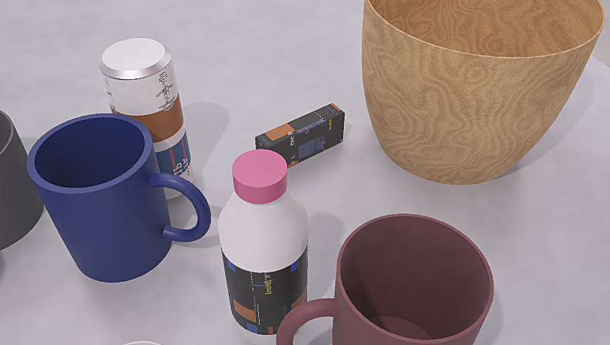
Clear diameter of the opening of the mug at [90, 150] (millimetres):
72
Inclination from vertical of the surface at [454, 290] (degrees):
1
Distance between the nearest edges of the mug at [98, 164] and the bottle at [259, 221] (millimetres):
34
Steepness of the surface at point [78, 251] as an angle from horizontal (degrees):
88
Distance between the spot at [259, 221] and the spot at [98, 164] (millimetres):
188
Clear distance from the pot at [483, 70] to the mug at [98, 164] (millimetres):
169
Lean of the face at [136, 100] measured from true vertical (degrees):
0
